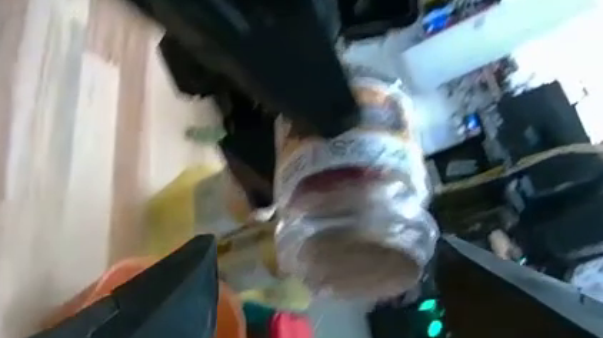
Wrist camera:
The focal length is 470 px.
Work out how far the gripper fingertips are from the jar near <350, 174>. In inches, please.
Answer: about 1.0 in
